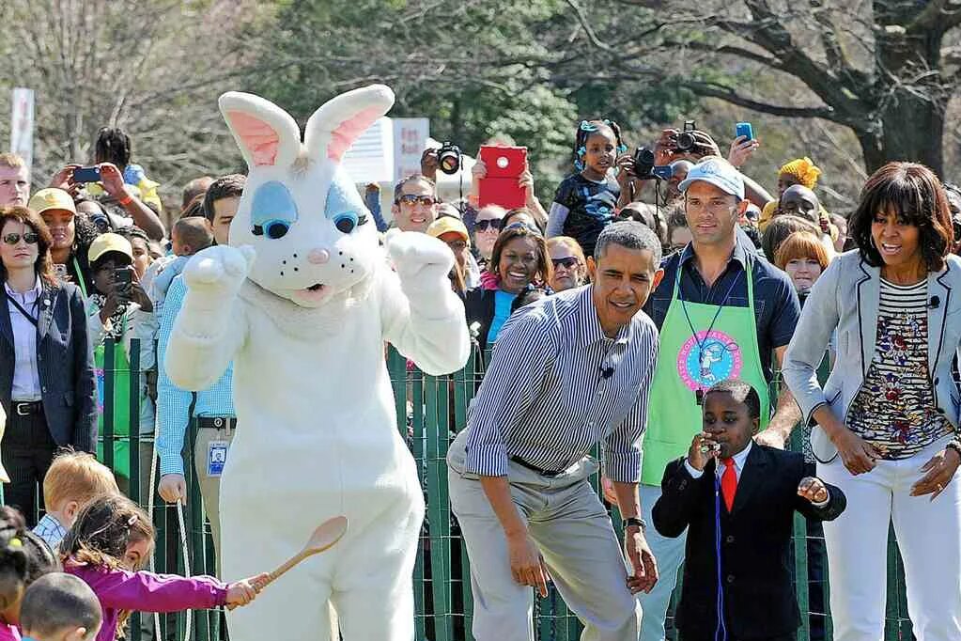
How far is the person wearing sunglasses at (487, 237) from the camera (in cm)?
2532.8
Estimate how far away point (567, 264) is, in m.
20.437
